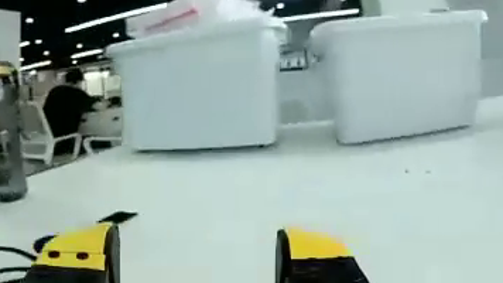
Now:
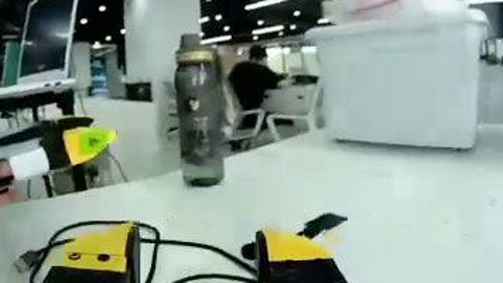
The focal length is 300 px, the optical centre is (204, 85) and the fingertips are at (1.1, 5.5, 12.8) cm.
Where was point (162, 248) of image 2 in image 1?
out of view
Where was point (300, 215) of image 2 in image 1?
[93, 216]
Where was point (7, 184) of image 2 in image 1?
out of view
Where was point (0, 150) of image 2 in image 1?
out of view
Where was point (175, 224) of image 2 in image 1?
out of view
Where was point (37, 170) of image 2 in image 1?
out of view
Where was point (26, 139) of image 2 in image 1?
out of view
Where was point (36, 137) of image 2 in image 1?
out of view
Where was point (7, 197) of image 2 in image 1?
out of view
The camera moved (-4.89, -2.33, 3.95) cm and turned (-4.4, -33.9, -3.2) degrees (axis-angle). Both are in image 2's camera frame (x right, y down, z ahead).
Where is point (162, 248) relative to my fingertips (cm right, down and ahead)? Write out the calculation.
In image 1: out of view, so can't triangulate
Estimated depth ≈ 27.5 cm
Right of the camera ≈ -4.4 cm
Down from the camera ≈ 16.8 cm
Offset = (right, down, depth) − fingertips = (-4.4, 16.8, 27.5) − (1.1, 5.5, 12.8) = (-5.5, 11.3, 14.7) cm
Is that point where the fingertips would close? no
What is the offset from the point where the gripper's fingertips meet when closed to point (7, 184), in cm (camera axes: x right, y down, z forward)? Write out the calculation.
In image 1: out of view, so can't triangulate
Estimated depth ≈ 19.9 cm
Right of the camera ≈ -16.3 cm
Down from the camera ≈ 8.2 cm
Offset = (right, down, depth) − fingertips = (-16.3, 8.2, 19.9) − (1.1, 5.5, 12.8) = (-17.4, 2.7, 7.1) cm
Is that point where the fingertips would close? no
